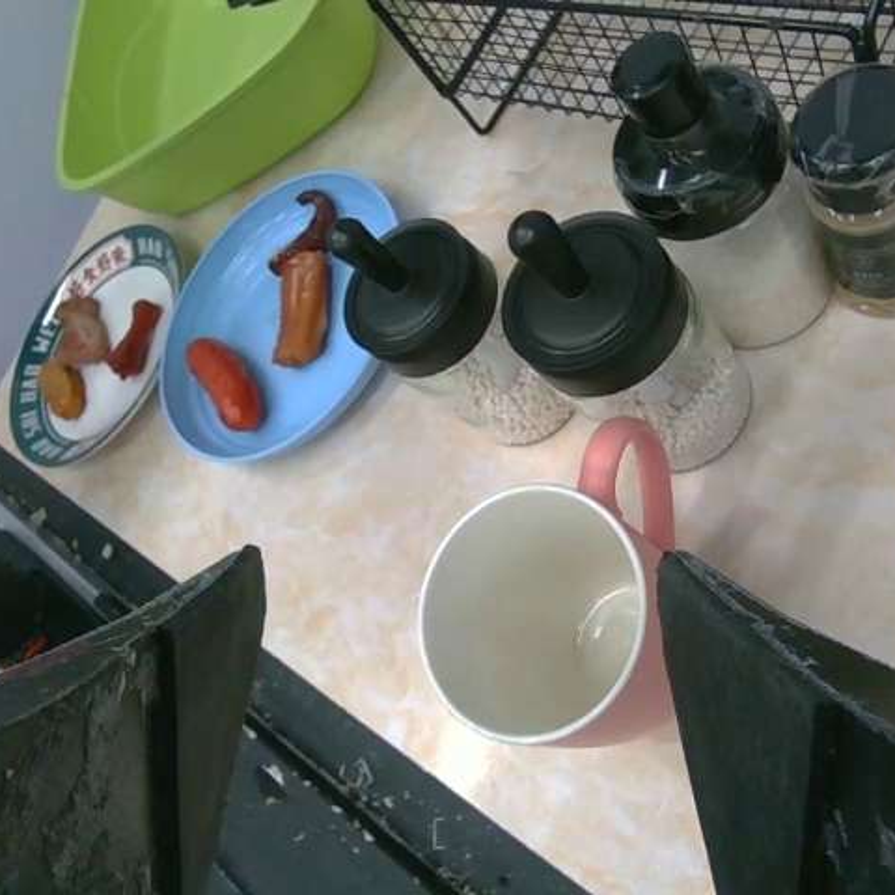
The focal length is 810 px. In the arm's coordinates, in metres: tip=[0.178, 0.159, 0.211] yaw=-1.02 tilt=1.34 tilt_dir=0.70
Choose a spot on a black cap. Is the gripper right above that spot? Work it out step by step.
Black cap: at (599, 289)
Where the gripper would land: (741, 697)
Offset right in the picture: about -0.003 m
Offset up in the picture: about 0.118 m
Picture right, in the arm's axes = (cos(yaw), sin(yaw)) = (cos(-1.02), sin(-1.02)) = (0.523, -0.852)
Picture up, in the arm's axes = (-sin(yaw), cos(yaw)) = (0.852, 0.523)
Move = offset right * picture right + offset up * picture up = -0.003 * (0.523, -0.852) + 0.118 * (0.852, 0.523) = (0.099, 0.064) m
New position = tip + move = (0.178, 0.159) + (0.099, 0.064) = (0.277, 0.223) m
Distance to move = sqrt(0.099^2 + 0.064^2) = 0.118 m
Lined up (within 0.02 m)? 0.118 >= 0.02, so no
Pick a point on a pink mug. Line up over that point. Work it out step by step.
Pink mug: at (537, 592)
Where the gripper would land: (741, 697)
Offset right in the picture: about -0.059 m
Offset up in the picture: about 0.037 m
Picture right, in the arm's axes = (cos(yaw), sin(yaw)) = (cos(-1.02), sin(-1.02)) = (0.523, -0.852)
Picture up, in the arm's axes = (-sin(yaw), cos(yaw)) = (0.852, 0.523)
Move = offset right * picture right + offset up * picture up = -0.059 * (0.523, -0.852) + 0.037 * (0.852, 0.523) = (0.001, 0.070) m
New position = tip + move = (0.178, 0.159) + (0.001, 0.070) = (0.179, 0.229) m
Distance to move = sqrt(0.001^2 + 0.070^2) = 0.070 m
Lined up before the move (within 0.02 m)? 0.070 >= 0.02, so no
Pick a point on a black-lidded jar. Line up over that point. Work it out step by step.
Black-lidded jar: at (862, 153)
Where the gripper would land: (741, 697)
Offset right in the picture: about 0.083 m
Offset up in the picture: about 0.141 m
Picture right, in the arm's axes = (cos(yaw), sin(yaw)) = (cos(-1.02), sin(-1.02)) = (0.523, -0.852)
Picture up, in the arm's axes = (-sin(yaw), cos(yaw)) = (0.852, 0.523)
Move = offset right * picture right + offset up * picture up = 0.083 * (0.523, -0.852) + 0.141 * (0.852, 0.523) = (0.164, 0.003) m
New position = tip + move = (0.178, 0.159) + (0.164, 0.003) = (0.342, 0.162) m
Distance to move = sqrt(0.164^2 + 0.003^2) = 0.164 m
Lined up before the move (within 0.02 m)? 0.164 >= 0.02, so no
